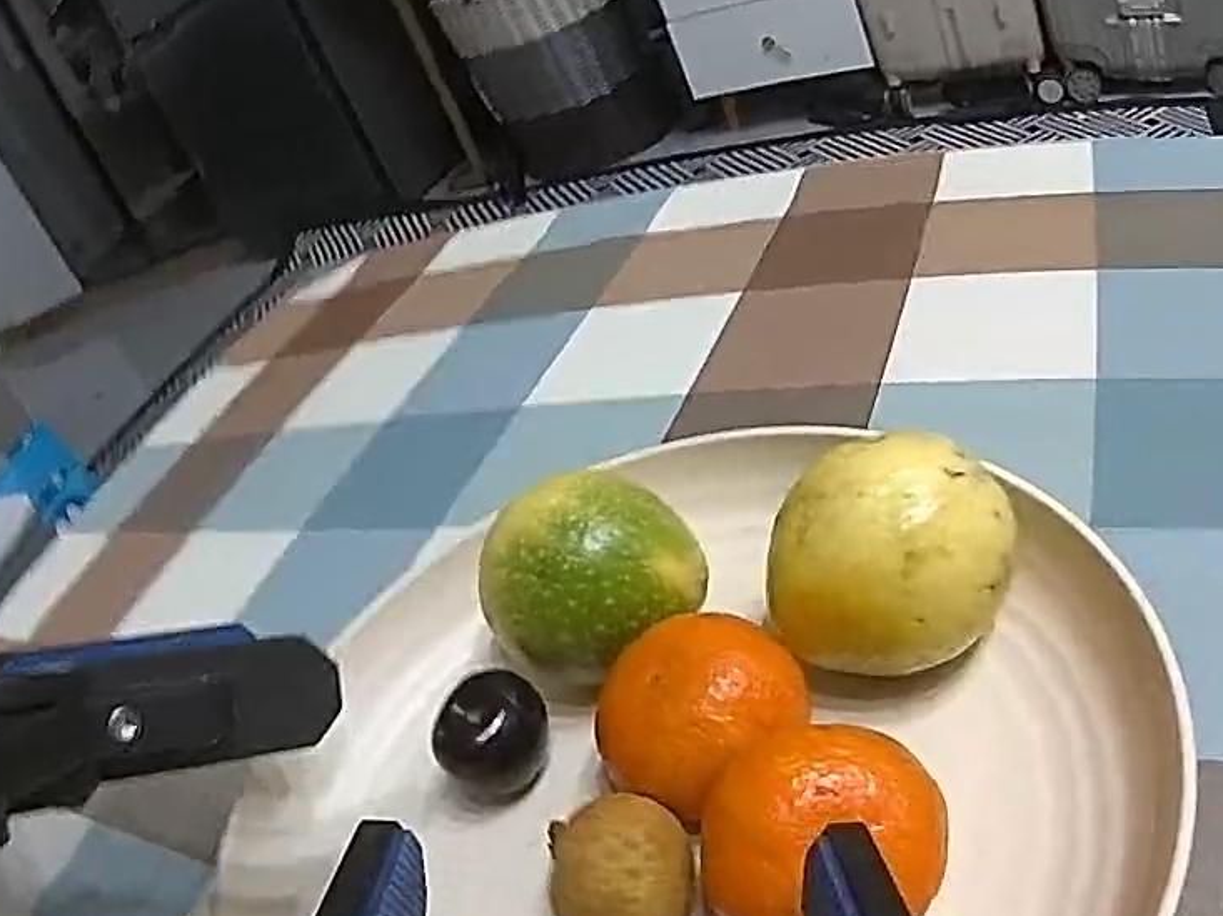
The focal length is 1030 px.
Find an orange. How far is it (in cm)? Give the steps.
Pixel: (810, 781)
Endpoints: (701, 881), (940, 790)
Apparent size = √((940 - 701)² + (881 - 790)²) = 256 px
Real size ≈ 4.3 cm
Distance = focal length × real size / apparent size = 1030 × 4.3 / 256 = 17.3 cm
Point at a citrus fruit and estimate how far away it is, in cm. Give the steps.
Pixel: (586, 554)
Endpoints: (494, 633), (670, 506)
Apparent size = √((670 - 494)² + (633 - 506)²) = 217 px
Real size ≈ 4.8 cm
Distance = focal length × real size / apparent size = 1030 × 4.8 / 217 = 22.8 cm
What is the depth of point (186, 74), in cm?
237.6
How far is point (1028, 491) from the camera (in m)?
0.205
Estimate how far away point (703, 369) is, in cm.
34.4
